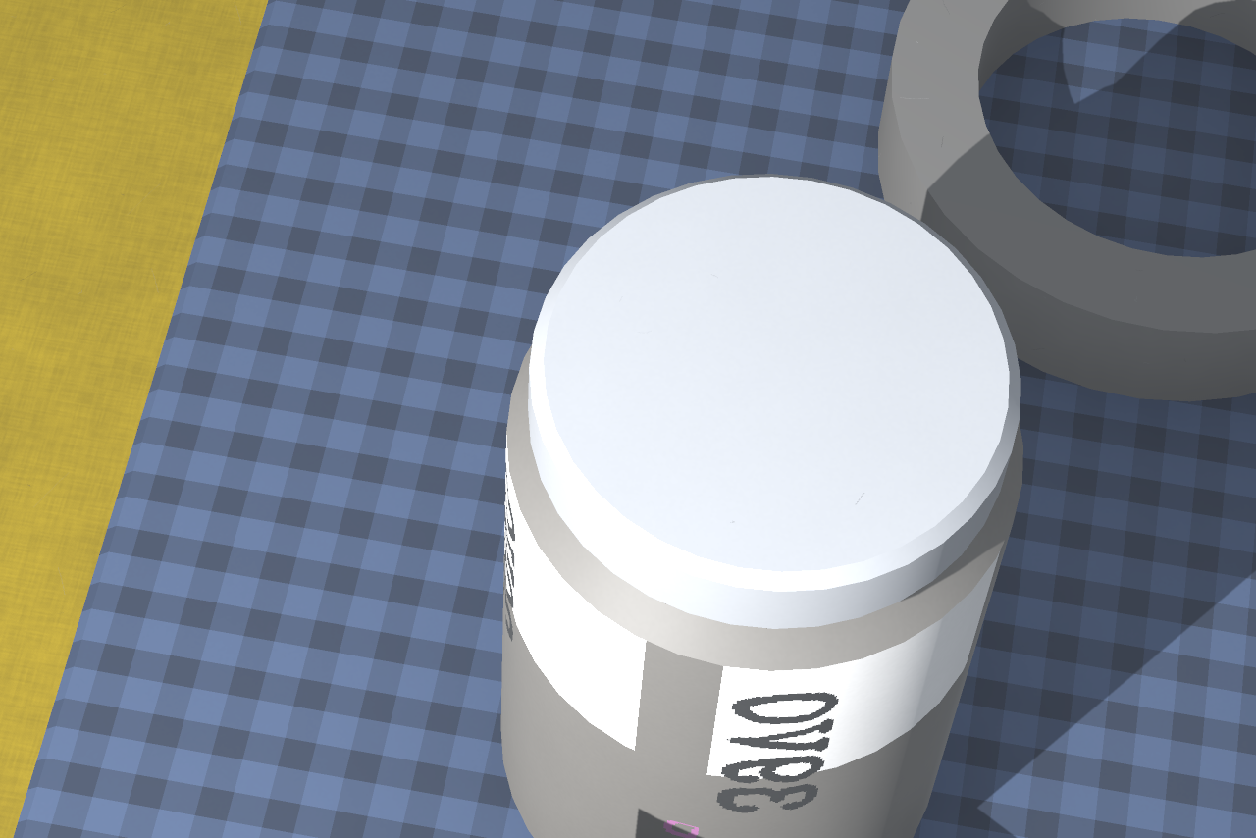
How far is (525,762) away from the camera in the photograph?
0.514 meters

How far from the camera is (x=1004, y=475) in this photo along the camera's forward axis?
44.2 cm

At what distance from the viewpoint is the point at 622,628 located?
441mm

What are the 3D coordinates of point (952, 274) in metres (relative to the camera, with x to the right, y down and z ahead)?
(0.047, -0.021, 0.451)

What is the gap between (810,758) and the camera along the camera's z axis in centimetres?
46.5

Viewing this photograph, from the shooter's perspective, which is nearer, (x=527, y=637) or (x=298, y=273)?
(x=527, y=637)

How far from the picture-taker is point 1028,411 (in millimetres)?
588

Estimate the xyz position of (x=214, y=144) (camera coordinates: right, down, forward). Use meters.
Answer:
(-0.232, -0.154, 1.744)

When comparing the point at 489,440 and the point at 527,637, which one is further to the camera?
the point at 489,440

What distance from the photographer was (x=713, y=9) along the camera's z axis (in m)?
0.636

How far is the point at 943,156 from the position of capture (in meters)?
0.589

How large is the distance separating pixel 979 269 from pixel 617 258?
0.488 ft

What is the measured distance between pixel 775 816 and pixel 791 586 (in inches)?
2.73

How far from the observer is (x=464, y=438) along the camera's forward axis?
580 mm

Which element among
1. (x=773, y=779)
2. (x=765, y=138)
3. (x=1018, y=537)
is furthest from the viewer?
(x=765, y=138)

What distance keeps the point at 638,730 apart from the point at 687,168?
0.178 metres

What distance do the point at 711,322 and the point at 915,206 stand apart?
0.157 metres

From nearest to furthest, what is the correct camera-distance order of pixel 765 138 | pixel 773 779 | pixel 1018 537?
pixel 773 779 → pixel 1018 537 → pixel 765 138

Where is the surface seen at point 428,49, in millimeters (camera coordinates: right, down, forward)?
(-40, -75, 627)

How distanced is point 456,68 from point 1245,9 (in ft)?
0.524

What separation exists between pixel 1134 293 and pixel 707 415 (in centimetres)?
16.2

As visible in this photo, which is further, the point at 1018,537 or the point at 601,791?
the point at 1018,537

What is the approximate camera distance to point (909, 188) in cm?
59.4
